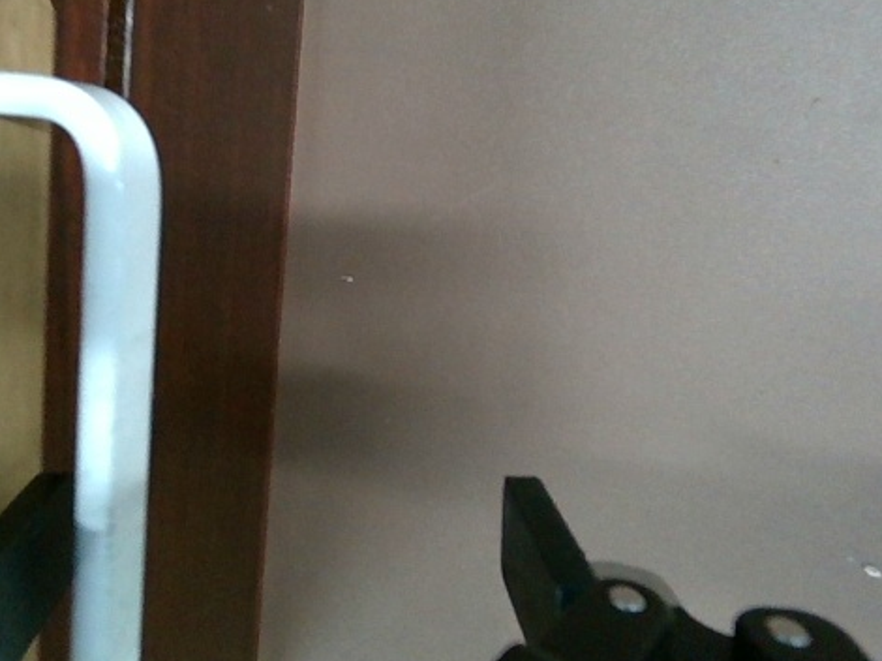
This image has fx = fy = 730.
What's the depth of the handle at (122,175) in this frame? Tell me briefly.
Close to 4.8 in.
The handle at (122,175): left or right of the hand? Tell me briefly.
I'm going with left.
How much higher or lower than the tool line is the handle at (122,175), as seen by the wrist camera? Tell me briefly.
About 3.0 in up.
